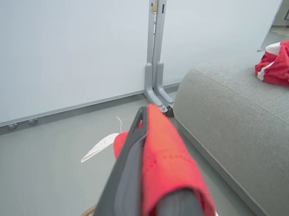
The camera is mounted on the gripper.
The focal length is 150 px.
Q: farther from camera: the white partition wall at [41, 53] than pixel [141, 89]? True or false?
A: false
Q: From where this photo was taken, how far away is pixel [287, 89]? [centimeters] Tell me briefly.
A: From the lens, pixel [287, 89] is about 35.7 cm away.
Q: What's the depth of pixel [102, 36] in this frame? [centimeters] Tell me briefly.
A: In this image, the depth of pixel [102, 36] is roughly 58.4 cm.
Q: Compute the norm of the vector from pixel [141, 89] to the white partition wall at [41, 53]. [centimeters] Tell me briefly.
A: Measured point to point, pixel [141, 89] and the white partition wall at [41, 53] are 48.8 cm apart.
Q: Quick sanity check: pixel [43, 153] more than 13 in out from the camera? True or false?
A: true
